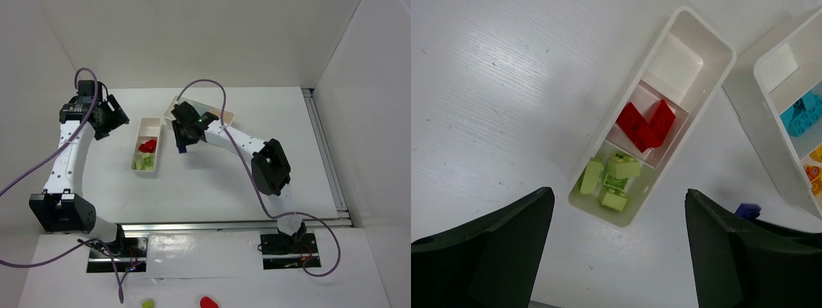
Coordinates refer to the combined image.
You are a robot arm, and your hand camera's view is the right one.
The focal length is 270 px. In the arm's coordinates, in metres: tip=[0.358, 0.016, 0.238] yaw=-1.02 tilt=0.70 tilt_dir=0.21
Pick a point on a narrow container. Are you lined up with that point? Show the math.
Narrow container: pixel (717, 51)
Where the gripper would land, going straight down: (576, 139)
Offset right in the picture ≈ 0.174 m
Offset up in the picture ≈ 0.115 m
Picture right, in the arm's axes = (cos(yaw), sin(yaw)) = (cos(-1.02), sin(-1.02)) = (0.523, -0.852)
Picture up, in the arm's axes = (-sin(yaw), cos(yaw)) = (0.852, 0.523)
Move = offset right * picture right + offset up * picture up = 0.174 * (0.523, -0.852) + 0.115 * (0.852, 0.523) = (0.189, -0.088) m
Target = tip + move = (0.358, 0.016) + (0.189, -0.088) = (0.547, -0.072) m
Length of the move = sqrt(0.189^2 + (-0.088)^2) = 0.208 m
Lined up (within 0.02 m)? 0.208 >= 0.02, so no
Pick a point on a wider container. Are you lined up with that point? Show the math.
Wider container: pixel (747, 102)
Where the gripper would land, going straight down: (576, 139)
Offset right in the picture ≈ 0.224 m
Offset up in the picture ≈ 0.053 m
Picture right, in the arm's axes = (cos(yaw), sin(yaw)) = (cos(-1.02), sin(-1.02)) = (0.523, -0.852)
Picture up, in the arm's axes = (-sin(yaw), cos(yaw)) = (0.852, 0.523)
Move = offset right * picture right + offset up * picture up = 0.224 * (0.523, -0.852) + 0.053 * (0.852, 0.523) = (0.162, -0.163) m
Target = tip + move = (0.358, 0.016) + (0.162, -0.163) = (0.520, -0.147) m
Length of the move = sqrt(0.162^2 + (-0.163)^2) = 0.230 m
Lined up (within 0.02 m)? 0.230 >= 0.02, so no
